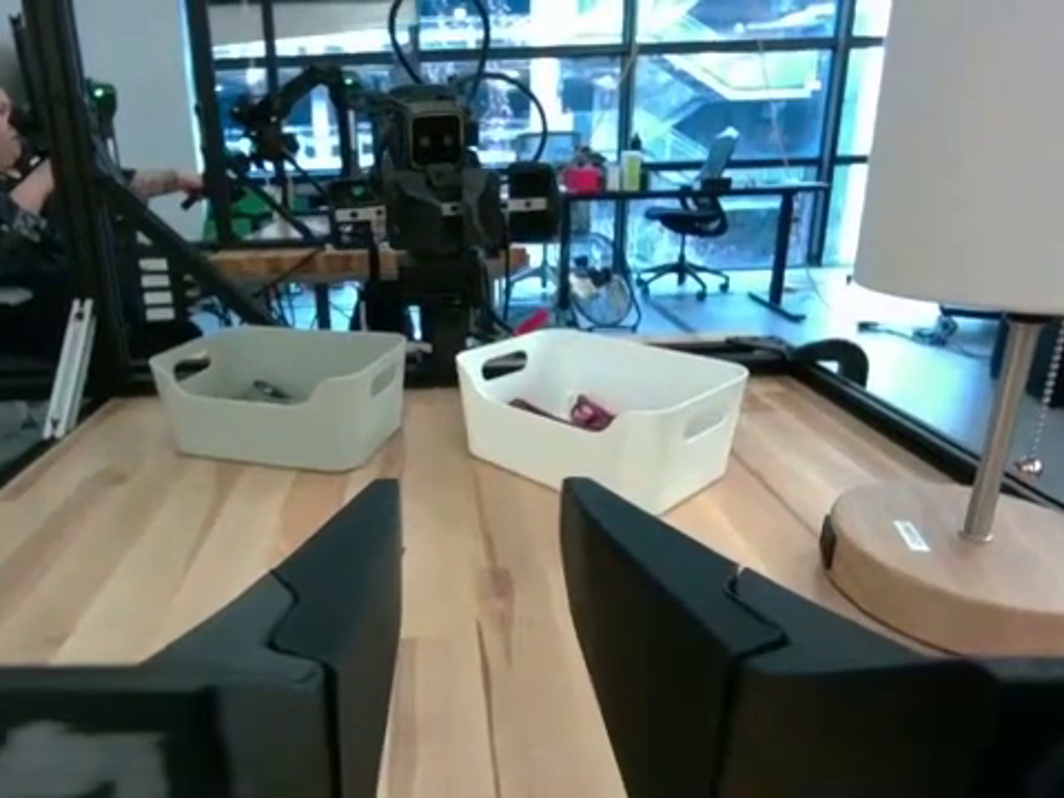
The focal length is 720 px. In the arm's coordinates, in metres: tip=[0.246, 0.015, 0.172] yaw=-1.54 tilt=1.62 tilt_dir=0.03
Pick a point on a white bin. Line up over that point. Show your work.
White bin: at (621, 457)
Going straight down, the gripper lands: below the image
Offset right in the image: about 0.104 m
Offset up in the image: about 0.337 m
Image right, in the arm's axes = (cos(yaw), sin(yaw)) = (cos(-1.54), sin(-1.54)) = (0.031, -1.000)
Image up, in the arm's axes = (-sin(yaw), cos(yaw)) = (1.000, 0.031)
Move = offset right * image right + offset up * image up = 0.104 * (0.031, -1.000) + 0.337 * (1.000, 0.031) = (0.340, -0.094) m
New position = tip + move = (0.246, 0.015) + (0.340, -0.094) = (0.586, -0.079) m
Length of the move = sqrt(0.340^2 + (-0.094)^2) = 0.353 m
Already lined up (within 0.02 m)? 0.353 >= 0.02, so no
